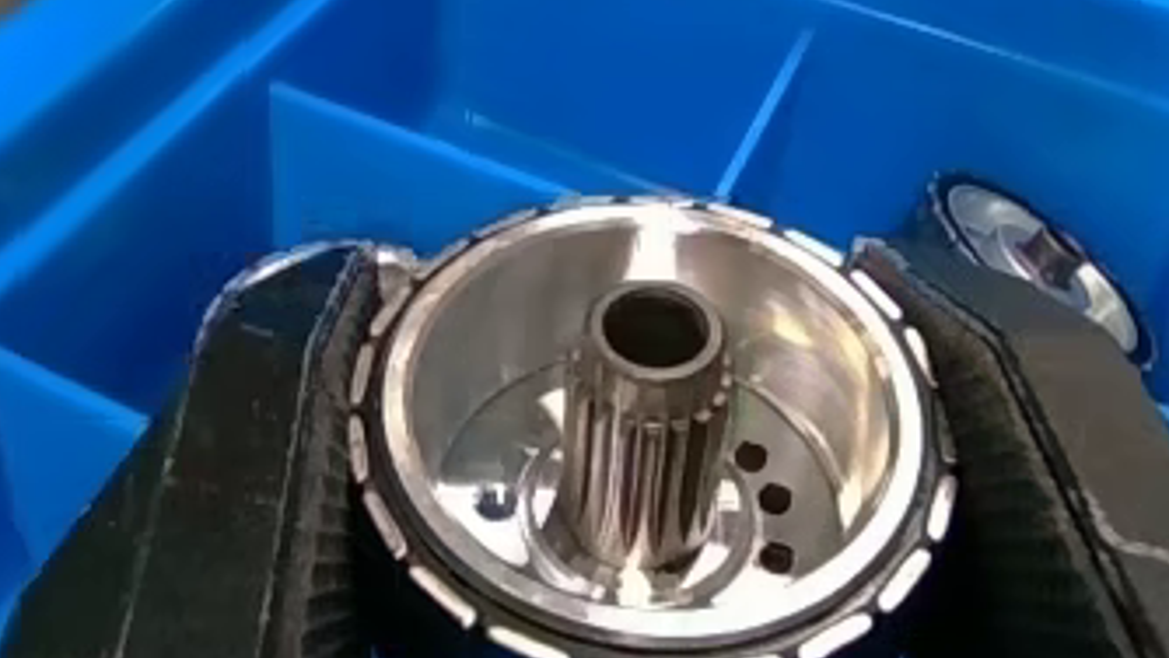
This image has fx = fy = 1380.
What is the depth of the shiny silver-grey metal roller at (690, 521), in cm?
7.4
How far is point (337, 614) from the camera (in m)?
0.07
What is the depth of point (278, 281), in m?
0.09
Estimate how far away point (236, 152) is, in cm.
16.3
